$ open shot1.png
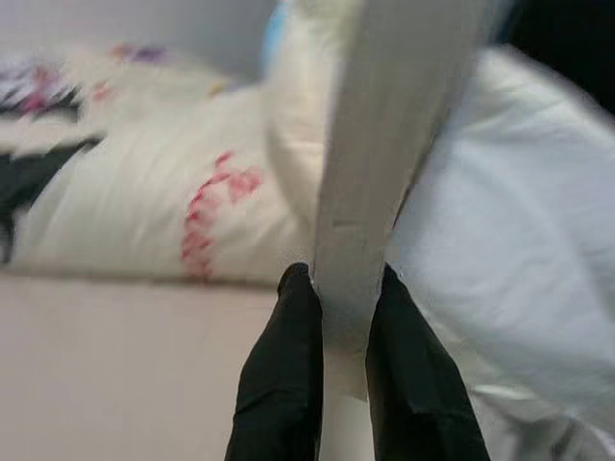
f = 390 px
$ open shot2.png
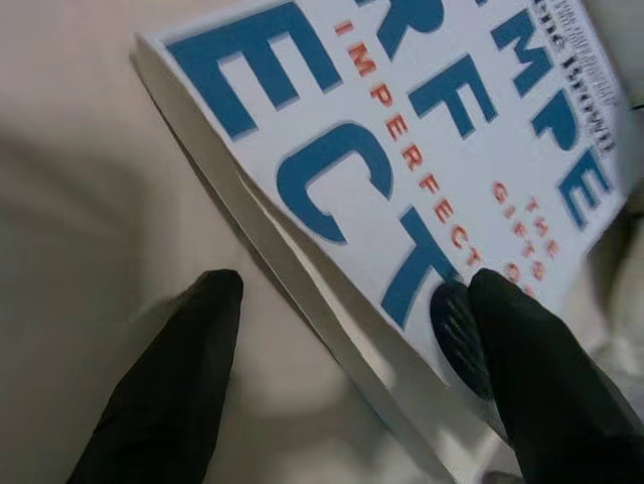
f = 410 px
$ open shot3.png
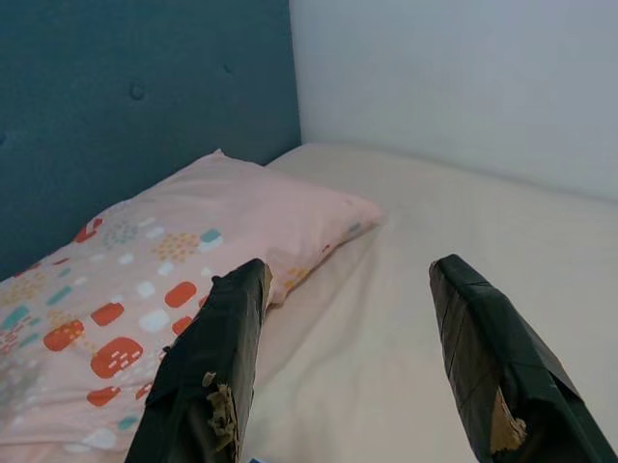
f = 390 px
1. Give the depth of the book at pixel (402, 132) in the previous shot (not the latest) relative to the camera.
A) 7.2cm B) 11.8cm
B
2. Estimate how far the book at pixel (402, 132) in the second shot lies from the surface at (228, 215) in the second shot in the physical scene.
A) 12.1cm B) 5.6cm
B
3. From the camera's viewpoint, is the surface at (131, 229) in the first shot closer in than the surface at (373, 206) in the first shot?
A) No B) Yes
A
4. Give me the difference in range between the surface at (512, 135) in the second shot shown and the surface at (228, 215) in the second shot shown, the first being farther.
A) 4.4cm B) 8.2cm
A
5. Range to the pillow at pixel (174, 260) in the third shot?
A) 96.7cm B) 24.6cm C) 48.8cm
C
